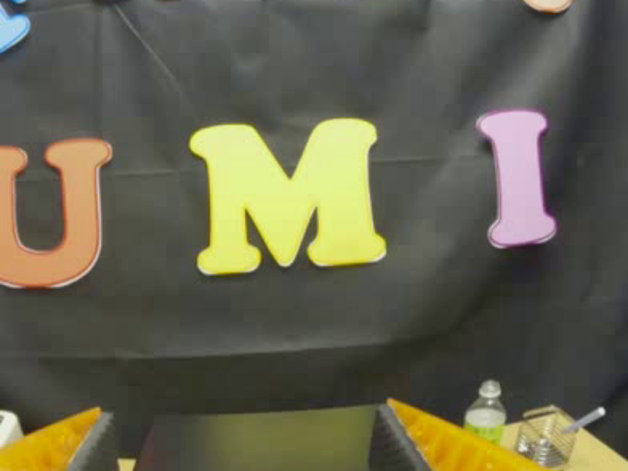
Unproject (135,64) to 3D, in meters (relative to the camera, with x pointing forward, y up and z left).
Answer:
(0.929, 0.389, 0.348)

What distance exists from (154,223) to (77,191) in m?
0.168

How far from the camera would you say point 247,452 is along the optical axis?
0.575 m

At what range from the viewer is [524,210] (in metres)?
1.041

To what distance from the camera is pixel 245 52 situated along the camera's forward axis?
966mm

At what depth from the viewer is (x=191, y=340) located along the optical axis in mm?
946

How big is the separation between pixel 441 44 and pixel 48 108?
2.757 ft

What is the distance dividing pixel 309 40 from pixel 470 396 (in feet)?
3.030

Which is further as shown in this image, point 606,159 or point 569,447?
point 606,159

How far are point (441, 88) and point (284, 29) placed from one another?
0.357m

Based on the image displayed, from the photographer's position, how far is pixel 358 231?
3.289 ft

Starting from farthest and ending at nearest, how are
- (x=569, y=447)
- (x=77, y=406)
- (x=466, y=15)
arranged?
(x=466, y=15), (x=77, y=406), (x=569, y=447)

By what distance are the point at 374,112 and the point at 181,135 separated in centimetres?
38.7

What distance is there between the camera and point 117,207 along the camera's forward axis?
927mm

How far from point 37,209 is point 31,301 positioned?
21.0 centimetres

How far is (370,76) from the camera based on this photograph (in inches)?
39.81

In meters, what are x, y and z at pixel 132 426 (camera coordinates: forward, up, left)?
(0.923, -0.447, 0.351)

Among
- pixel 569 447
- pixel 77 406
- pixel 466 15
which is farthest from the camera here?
pixel 466 15

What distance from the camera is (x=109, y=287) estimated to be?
3.017 feet

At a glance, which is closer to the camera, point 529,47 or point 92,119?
point 92,119

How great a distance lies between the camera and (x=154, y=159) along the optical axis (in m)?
0.943

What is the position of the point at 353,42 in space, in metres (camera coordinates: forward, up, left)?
(1.000, 0.455, -0.091)
